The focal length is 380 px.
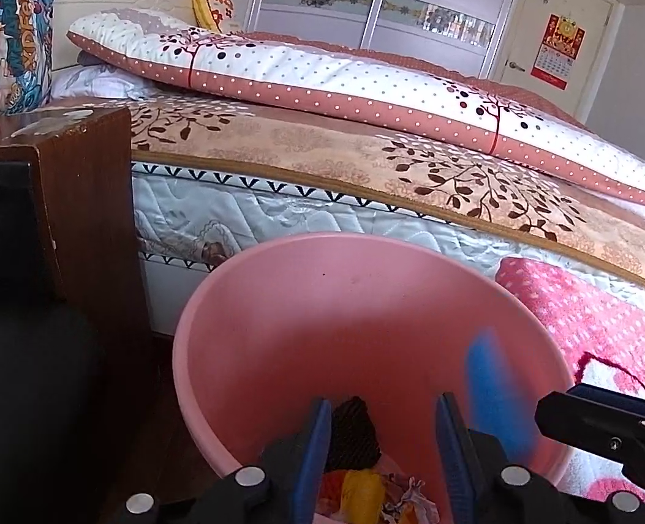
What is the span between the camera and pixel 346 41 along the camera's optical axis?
2.372 meters

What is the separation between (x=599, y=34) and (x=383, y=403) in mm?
3877

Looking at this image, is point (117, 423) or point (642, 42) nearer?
point (117, 423)

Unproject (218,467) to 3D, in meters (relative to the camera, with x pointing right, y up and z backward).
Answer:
(-0.041, -0.073, -0.119)

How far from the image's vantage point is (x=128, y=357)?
56.7 centimetres

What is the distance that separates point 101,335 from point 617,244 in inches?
33.19

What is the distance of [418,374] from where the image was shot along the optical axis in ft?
1.009

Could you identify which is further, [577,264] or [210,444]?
[577,264]

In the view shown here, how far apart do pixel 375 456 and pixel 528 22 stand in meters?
3.577

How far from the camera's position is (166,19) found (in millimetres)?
736

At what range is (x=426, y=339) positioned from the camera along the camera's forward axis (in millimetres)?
291

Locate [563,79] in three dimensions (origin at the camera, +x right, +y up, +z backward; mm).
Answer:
(2090, 1778, -2651)

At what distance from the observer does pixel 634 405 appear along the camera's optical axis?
10.8 centimetres

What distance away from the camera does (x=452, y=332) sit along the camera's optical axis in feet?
0.895

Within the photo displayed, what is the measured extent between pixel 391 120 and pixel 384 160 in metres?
0.179

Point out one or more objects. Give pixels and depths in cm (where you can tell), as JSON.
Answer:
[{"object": "pink bin", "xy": [320, 322], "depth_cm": 30.3}, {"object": "sponge", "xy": [495, 395]}, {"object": "wooden nightstand", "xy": [45, 199]}]

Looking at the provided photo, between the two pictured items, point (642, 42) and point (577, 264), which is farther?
point (642, 42)

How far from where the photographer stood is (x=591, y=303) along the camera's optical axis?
301mm
